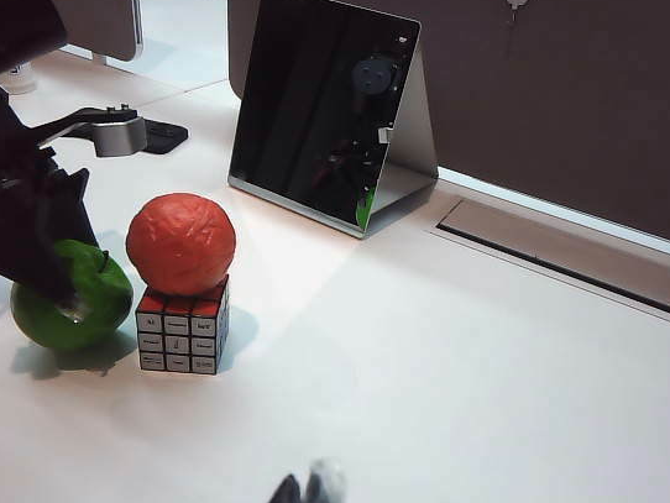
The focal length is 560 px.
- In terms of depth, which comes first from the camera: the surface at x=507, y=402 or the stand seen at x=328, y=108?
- the surface at x=507, y=402
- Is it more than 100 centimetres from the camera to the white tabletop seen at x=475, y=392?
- no
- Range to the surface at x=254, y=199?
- roughly 68.6 centimetres
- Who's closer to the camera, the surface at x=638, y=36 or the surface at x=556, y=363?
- the surface at x=556, y=363
